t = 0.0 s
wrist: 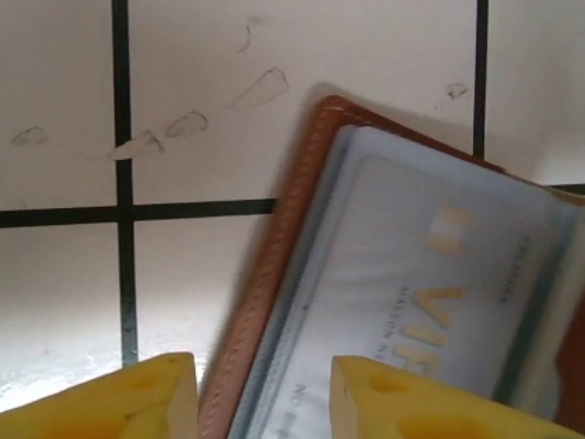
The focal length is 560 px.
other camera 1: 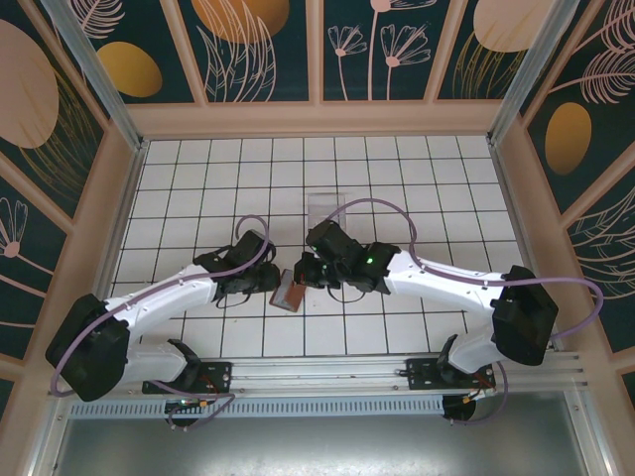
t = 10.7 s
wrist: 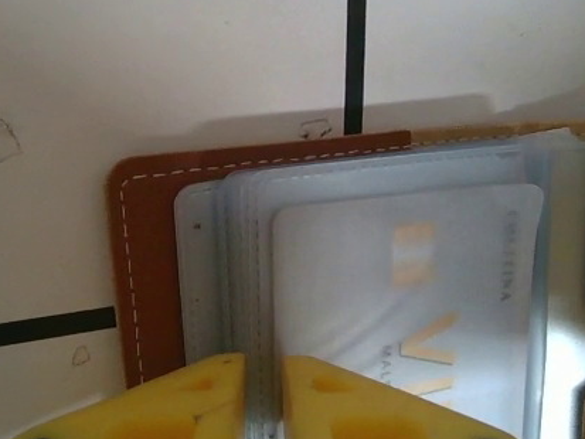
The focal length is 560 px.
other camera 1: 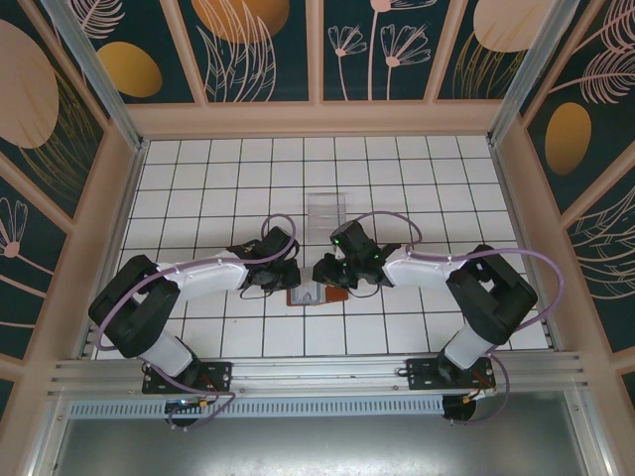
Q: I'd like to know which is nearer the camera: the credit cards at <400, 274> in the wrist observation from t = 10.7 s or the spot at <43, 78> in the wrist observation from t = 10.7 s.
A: spot at <43, 78> in the wrist observation from t = 10.7 s
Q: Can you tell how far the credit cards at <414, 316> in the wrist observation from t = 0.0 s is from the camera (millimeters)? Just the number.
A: 134
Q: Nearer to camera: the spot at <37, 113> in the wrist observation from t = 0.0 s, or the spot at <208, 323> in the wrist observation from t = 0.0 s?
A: spot at <37, 113> in the wrist observation from t = 0.0 s
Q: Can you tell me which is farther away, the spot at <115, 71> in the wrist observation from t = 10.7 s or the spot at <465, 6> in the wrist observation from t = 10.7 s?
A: spot at <465, 6> in the wrist observation from t = 10.7 s
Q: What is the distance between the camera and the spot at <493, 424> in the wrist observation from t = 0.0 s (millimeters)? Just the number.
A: 71
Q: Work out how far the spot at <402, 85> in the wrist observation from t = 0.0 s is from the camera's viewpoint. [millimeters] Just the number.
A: 153
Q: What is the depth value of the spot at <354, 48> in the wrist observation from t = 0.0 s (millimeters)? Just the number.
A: 146
